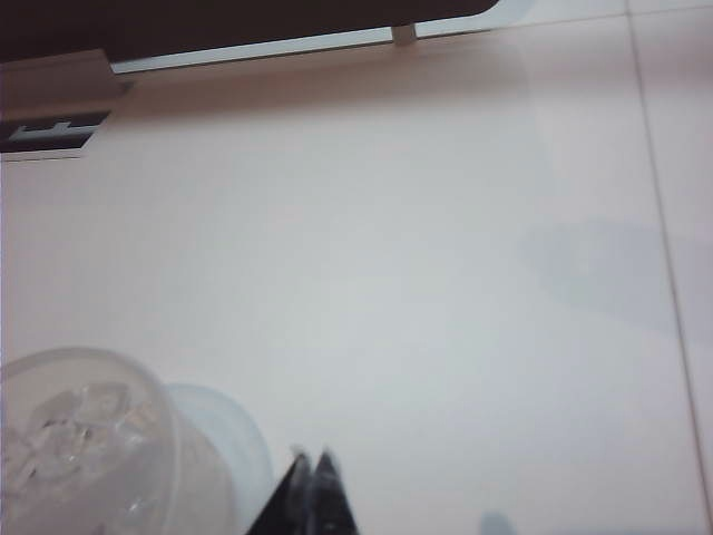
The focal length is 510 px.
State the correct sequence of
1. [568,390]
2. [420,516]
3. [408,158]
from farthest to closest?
[408,158] > [568,390] > [420,516]

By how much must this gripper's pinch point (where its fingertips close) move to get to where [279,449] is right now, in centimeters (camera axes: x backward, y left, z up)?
(-17.3, 3.5, -6.0)

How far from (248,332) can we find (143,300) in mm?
95

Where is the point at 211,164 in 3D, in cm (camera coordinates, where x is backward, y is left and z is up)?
(-45.3, 13.5, 9.0)

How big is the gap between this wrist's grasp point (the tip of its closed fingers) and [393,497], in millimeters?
165

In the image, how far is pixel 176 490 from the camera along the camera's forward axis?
20.4cm

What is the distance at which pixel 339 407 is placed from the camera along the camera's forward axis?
10.90 inches

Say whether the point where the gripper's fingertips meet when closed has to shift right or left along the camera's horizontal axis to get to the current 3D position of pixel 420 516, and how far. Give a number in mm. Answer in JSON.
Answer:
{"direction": "right", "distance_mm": 35}

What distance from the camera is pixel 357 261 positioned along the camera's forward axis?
13.40 inches

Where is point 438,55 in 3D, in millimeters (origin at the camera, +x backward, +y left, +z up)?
(-476, -71, 197)

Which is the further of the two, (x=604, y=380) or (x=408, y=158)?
(x=408, y=158)

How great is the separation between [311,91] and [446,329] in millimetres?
301

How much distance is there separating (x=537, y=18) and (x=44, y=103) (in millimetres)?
561

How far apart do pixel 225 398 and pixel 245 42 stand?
0.396m

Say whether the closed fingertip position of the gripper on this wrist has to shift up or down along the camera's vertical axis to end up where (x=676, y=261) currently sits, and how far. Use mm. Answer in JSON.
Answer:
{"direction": "up", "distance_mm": 40}

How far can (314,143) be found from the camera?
0.436 m

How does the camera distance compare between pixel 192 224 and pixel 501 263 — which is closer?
pixel 501 263

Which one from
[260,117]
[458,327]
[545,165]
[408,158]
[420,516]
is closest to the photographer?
[420,516]

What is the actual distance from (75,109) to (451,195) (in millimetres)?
473

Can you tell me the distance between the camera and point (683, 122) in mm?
349

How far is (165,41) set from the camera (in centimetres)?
55.6

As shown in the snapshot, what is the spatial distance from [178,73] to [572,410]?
0.542 metres

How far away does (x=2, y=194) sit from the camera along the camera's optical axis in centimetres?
50.5

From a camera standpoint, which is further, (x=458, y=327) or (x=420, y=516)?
(x=458, y=327)

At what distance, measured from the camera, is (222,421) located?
287 mm

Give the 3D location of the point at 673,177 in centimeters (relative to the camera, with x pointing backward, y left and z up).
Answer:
(-32.1, -19.6, 5.5)

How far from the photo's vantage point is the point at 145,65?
59.8cm
